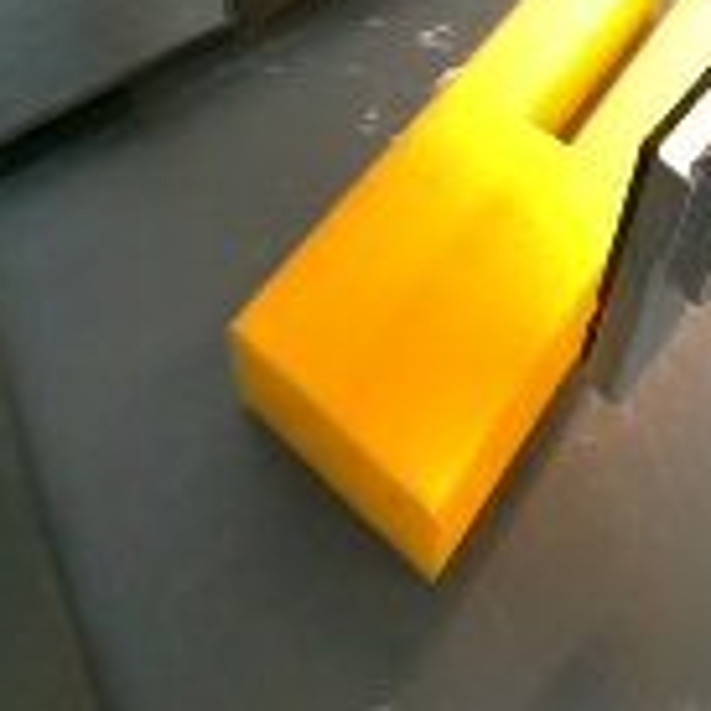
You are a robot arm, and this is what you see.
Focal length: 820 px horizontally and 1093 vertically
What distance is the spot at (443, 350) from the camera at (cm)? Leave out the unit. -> 15.5
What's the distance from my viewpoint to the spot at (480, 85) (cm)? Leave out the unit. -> 19.2
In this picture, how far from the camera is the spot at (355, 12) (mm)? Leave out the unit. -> 243
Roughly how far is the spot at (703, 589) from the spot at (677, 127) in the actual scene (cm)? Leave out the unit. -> 7.9
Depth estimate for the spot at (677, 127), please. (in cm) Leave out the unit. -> 9.8
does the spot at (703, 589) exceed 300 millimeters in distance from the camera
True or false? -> false
